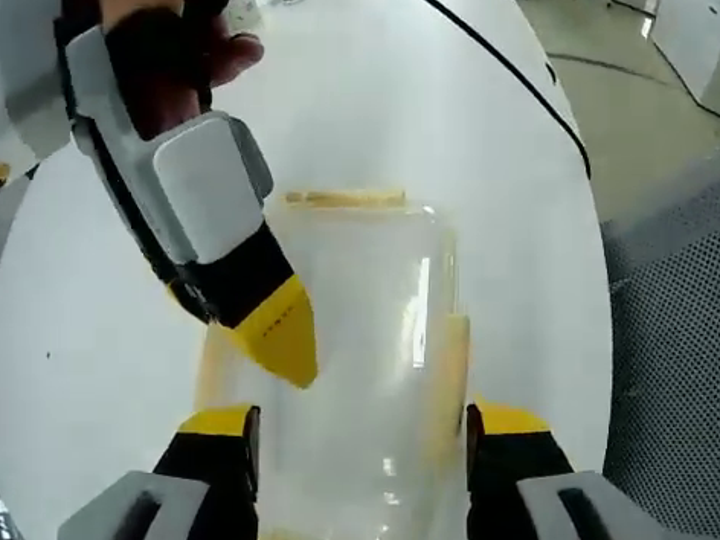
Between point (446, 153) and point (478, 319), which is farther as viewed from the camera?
point (446, 153)

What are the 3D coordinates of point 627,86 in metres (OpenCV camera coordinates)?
(1.503, -1.029, 1.121)

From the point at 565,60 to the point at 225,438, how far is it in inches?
81.28

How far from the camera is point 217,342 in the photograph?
22.4 centimetres

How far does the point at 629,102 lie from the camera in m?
1.087

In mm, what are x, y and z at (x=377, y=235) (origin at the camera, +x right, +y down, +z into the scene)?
(12, -24, 227)

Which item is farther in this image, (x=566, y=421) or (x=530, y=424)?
(x=566, y=421)

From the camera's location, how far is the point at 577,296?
0.591 feet

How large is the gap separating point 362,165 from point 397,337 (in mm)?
139

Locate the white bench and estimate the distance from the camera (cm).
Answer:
(403,86), 27.9 cm

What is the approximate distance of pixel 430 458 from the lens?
0.167m

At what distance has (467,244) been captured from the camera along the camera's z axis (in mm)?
210

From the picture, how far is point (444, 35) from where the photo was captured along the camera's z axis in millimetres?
304

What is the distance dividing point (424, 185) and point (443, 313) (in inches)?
3.85

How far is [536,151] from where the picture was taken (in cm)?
22.4

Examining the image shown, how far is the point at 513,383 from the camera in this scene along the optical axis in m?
0.173

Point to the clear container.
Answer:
[350,377]

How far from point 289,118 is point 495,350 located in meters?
0.277
